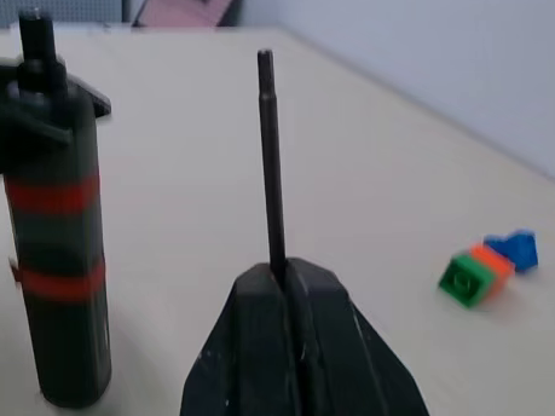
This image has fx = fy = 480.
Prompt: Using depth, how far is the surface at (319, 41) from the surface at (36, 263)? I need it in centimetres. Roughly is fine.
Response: around 78 centimetres

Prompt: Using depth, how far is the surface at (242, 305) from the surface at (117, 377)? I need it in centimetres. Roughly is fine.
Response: around 22 centimetres

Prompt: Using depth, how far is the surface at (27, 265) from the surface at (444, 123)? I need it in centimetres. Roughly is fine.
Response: around 61 centimetres

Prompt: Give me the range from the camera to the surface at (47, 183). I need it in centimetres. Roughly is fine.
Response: around 17 centimetres

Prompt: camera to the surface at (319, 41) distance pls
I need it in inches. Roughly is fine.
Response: around 34 inches

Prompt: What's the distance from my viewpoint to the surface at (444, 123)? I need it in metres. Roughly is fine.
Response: around 0.68 metres

